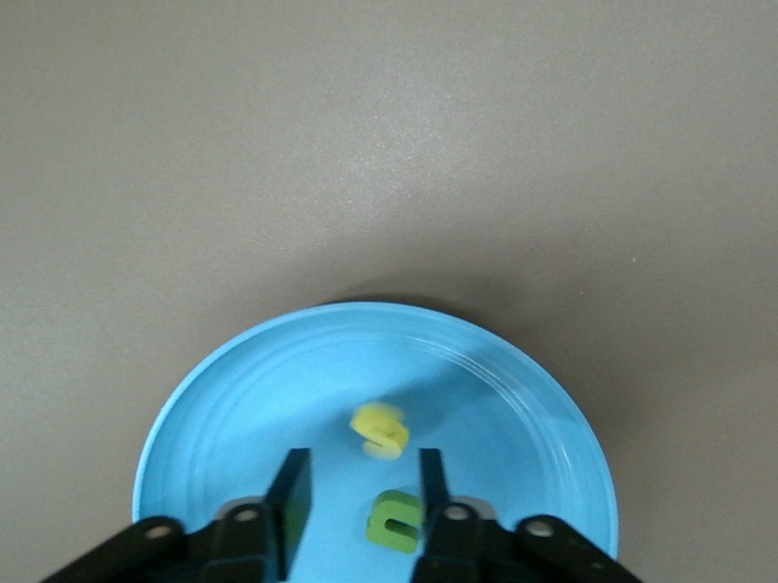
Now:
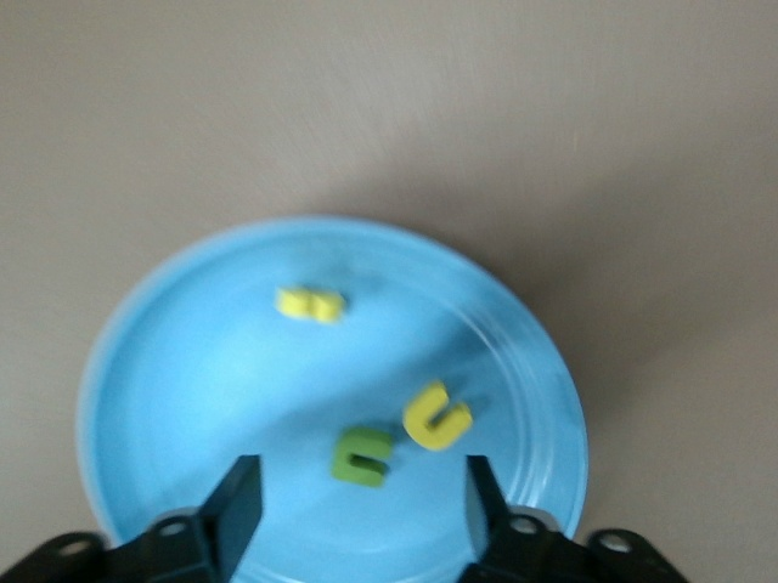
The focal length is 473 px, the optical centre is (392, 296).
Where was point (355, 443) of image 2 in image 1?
[392, 507]
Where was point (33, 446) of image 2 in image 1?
[68, 470]
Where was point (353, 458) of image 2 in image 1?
[389, 522]
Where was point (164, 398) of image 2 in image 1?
[214, 441]
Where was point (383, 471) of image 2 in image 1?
[416, 538]
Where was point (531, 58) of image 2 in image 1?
[607, 175]
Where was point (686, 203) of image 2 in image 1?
[730, 321]
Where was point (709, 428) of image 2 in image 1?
[730, 532]
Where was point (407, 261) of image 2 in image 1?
[472, 343]
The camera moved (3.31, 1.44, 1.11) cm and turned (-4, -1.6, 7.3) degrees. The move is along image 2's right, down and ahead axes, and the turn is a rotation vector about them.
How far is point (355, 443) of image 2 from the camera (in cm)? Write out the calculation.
Match in image 1: (392, 507)
Lens distortion: small
With the camera's turn undone = (392, 507) rotated by (4, 1.6, -7.3) degrees = (429, 466)
Shift in x = 429 - 355 = 74 px
Pixels from centre = 429 - 392 = 37 px
Depth = (focal length · move right - pixels from centre · move ahead) / shift = (473 · 3.31 - 37 · 1.11) / 74 = (1565.63 - 41.07) / 74 = 1524.56 / 74 = 20.6 cm
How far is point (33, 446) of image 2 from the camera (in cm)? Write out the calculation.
Match in image 1: (68, 470)
Lens distortion: small
With the camera's turn undone = (68, 470) rotated by (4, 1.6, -7.3) degrees = (116, 468)
Shift in x = 116 - 33 = 83 px
Pixels from centre = 116 - 392 = -276 px
Depth = (focal length · move right - pixels from centre · move ahead) / shift = (473 · 3.31 - (-276) · 1.11) / 83 = (1565.63 - (-306.36)) / 83 = 1871.99 / 83 = 22.6 cm
